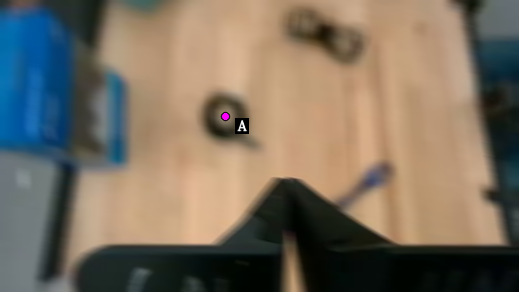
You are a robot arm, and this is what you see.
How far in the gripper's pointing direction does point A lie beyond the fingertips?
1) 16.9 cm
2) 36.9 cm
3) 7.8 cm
2
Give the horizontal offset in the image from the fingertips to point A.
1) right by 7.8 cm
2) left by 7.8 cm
2
